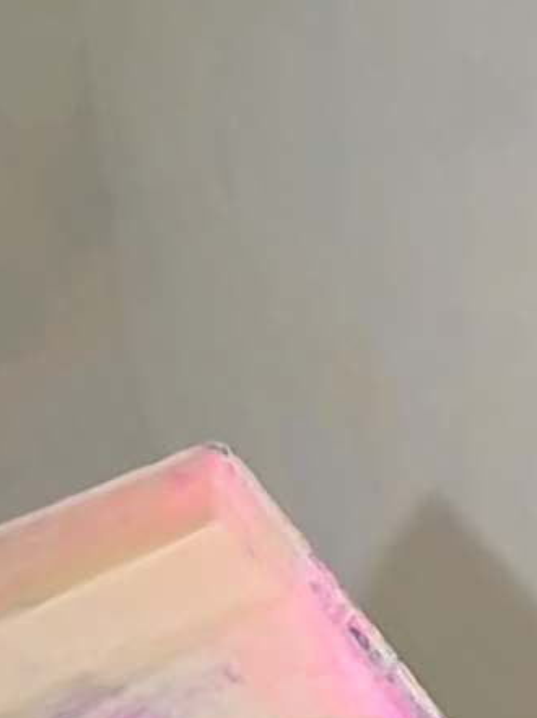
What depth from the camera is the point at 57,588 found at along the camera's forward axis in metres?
0.654

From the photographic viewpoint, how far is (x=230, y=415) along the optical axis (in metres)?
1.598

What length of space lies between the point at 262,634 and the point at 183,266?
3.257 feet

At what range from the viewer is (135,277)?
1.563 m

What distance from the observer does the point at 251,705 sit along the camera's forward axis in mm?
552

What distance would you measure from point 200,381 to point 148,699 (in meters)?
1.129

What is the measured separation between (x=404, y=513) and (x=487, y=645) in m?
0.161

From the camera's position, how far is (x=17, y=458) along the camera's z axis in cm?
153.7

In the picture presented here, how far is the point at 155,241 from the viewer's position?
4.761ft

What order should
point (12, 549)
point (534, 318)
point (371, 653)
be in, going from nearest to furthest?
point (371, 653)
point (12, 549)
point (534, 318)

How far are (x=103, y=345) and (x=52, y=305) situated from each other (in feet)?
0.437

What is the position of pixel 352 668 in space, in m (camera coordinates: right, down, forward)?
(0.050, 0.183, 0.570)

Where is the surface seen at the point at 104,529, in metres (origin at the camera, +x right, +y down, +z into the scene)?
(-0.109, 0.114, 0.651)

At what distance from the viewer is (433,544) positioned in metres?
1.007

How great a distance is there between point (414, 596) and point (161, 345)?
745 mm

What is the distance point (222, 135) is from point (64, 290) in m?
0.594

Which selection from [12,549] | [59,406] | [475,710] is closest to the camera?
[12,549]

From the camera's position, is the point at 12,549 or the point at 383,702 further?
the point at 12,549

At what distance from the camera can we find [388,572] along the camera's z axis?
105.1 cm

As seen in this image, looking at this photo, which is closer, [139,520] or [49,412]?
[139,520]

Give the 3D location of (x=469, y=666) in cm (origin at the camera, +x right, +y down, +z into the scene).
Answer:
(20.5, 31.3, 98.1)

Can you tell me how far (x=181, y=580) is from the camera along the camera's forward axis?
669 millimetres

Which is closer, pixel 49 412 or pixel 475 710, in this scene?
pixel 475 710
